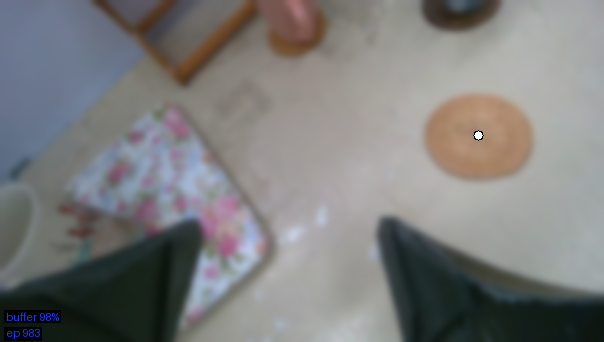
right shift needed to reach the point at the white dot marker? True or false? True.
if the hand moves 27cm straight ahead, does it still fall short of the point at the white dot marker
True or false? False.
